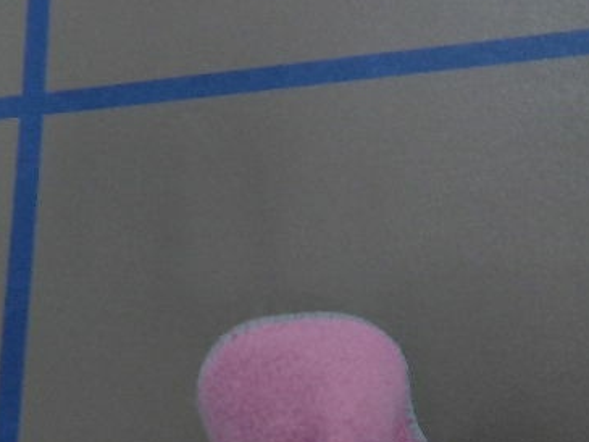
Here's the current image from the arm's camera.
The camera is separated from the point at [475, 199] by 9.8 inches.
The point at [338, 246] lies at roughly 9.9 inches from the camera.
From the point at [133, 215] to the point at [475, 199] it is 4.7 inches.
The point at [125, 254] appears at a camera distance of 10.3 inches.
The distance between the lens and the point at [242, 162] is 10.5 inches.
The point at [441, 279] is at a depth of 9.6 inches.
